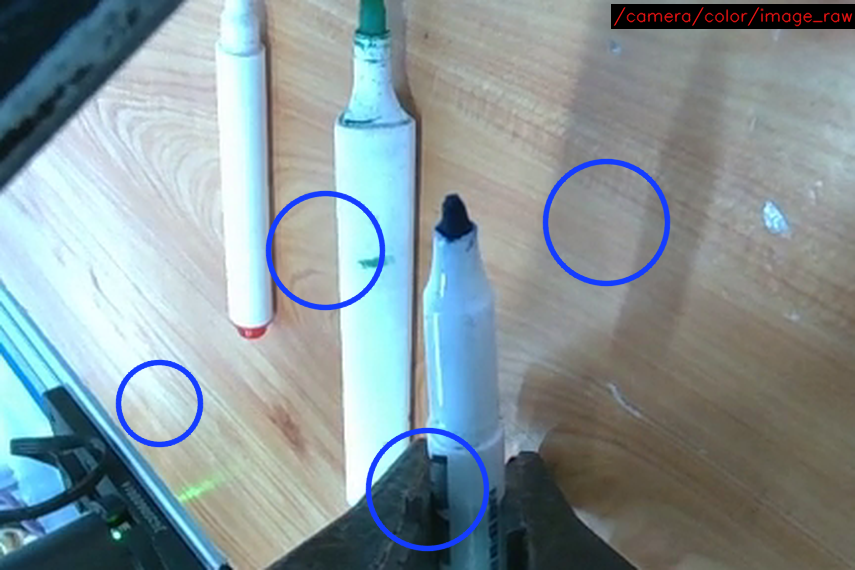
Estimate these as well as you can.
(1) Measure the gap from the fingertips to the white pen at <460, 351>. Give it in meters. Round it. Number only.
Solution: 0.05
